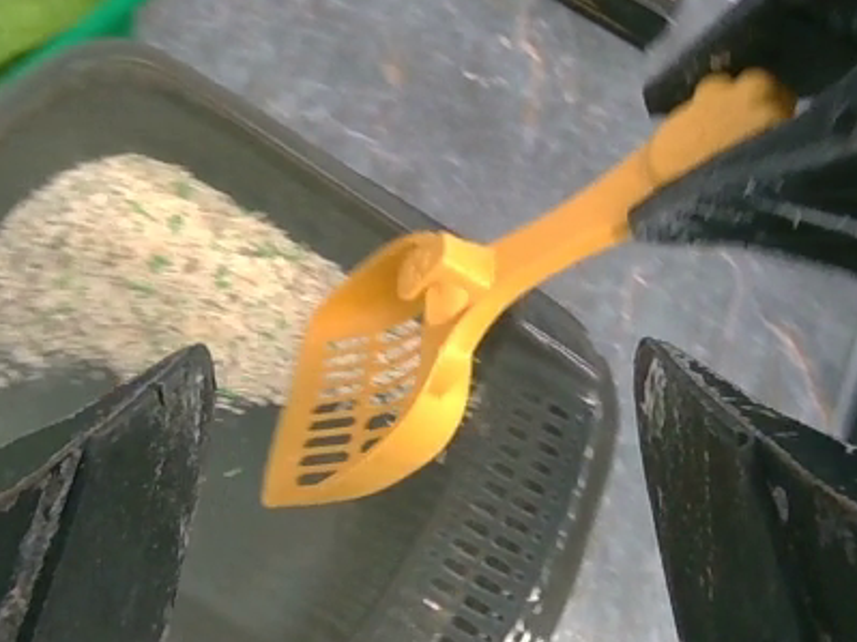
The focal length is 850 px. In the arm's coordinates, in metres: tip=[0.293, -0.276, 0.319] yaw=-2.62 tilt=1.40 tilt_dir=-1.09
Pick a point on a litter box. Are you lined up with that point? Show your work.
Litter box: at (366, 632)
Going straight down, the gripper lands at: (300, 610)
Offset right in the image ~ 0.024 m
Offset up in the image ~ -0.017 m
Image right, in the arm's axes = (cos(yaw), sin(yaw)) = (cos(-2.62), sin(-2.62)) = (-0.867, -0.498)
Image up, in the arm's axes = (-sin(yaw), cos(yaw)) = (0.498, -0.867)
Move = offset right * image right + offset up * image up = 0.024 * (-0.867, -0.498) + (-0.017) * (0.498, -0.867) = (-0.029, 0.003) m
New position = tip + move = (0.293, -0.276) + (-0.029, 0.003) = (0.264, -0.273) m
Distance to move = sqrt((-0.029)**2 + 0.003**2) = 0.029 m
Lined up (within 0.02 m)? 0.029 >= 0.02, so no
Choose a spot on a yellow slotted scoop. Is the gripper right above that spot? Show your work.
Yellow slotted scoop: at (385, 363)
Going straight down, the gripper lands at: (300, 610)
Offset right in the image ~ 0.020 m
Offset up in the image ~ 0.079 m
Image right, in the arm's axes = (cos(yaw), sin(yaw)) = (cos(-2.62), sin(-2.62)) = (-0.867, -0.498)
Image up, in the arm's axes = (-sin(yaw), cos(yaw)) = (0.498, -0.867)
Move = offset right * image right + offset up * image up = 0.020 * (-0.867, -0.498) + 0.079 * (0.498, -0.867) = (0.022, -0.078) m
New position = tip + move = (0.293, -0.276) + (0.022, -0.078) = (0.315, -0.354) m
Distance to move = sqrt(0.022**2 + (-0.078)**2) = 0.081 m
Lined up (within 0.02 m)? 0.081 >= 0.02, so no
